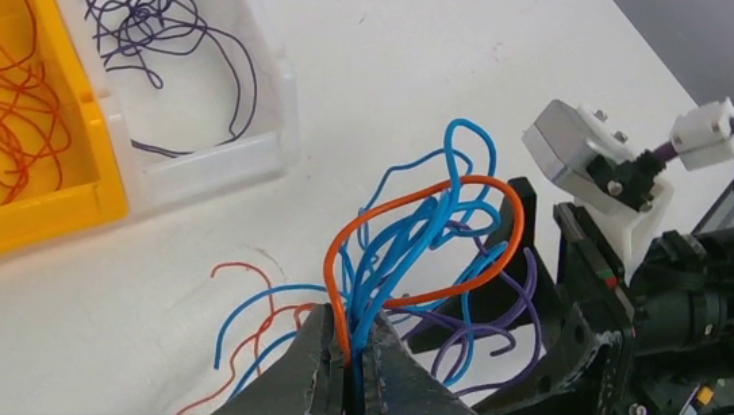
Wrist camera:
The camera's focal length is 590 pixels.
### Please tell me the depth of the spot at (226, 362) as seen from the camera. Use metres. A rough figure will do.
Around 0.38 metres.

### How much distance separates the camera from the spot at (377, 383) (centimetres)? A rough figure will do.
It's about 9 centimetres away.

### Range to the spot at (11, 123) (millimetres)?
Somewhere near 381 millimetres.

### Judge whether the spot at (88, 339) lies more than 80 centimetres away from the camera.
no

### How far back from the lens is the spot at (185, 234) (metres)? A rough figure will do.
Around 0.40 metres.

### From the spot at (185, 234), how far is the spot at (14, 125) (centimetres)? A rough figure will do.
Around 13 centimetres, point to point.

